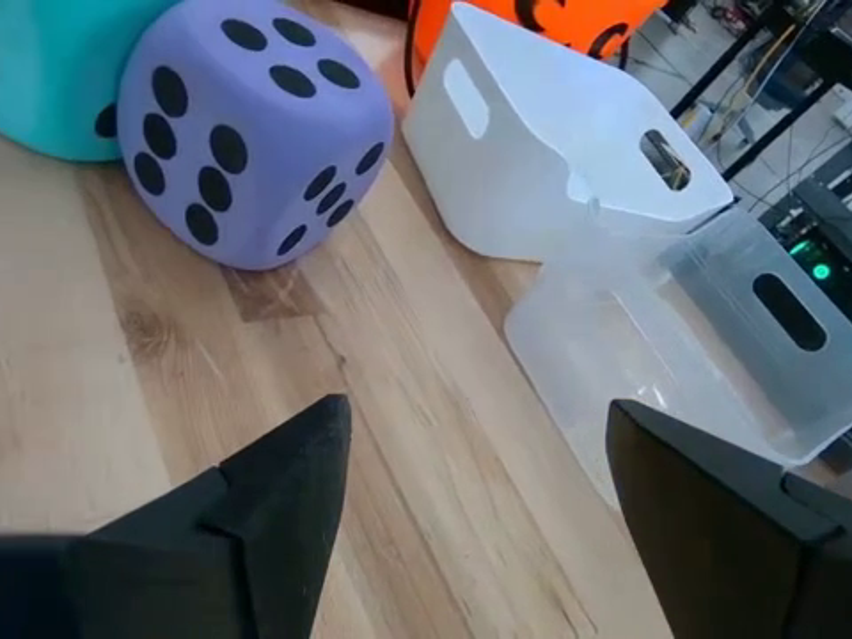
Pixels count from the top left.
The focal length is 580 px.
Splitting the picture with one vertical line so the purple die at x=258, y=121 and the teal die at x=29, y=54 land on different sides, which side gets the purple die at x=258, y=121: left or right?
Answer:
right
If this photo were flipped left to right, would the purple die at x=258, y=121 appear to the right or left of the teal die at x=29, y=54?
Answer:
left
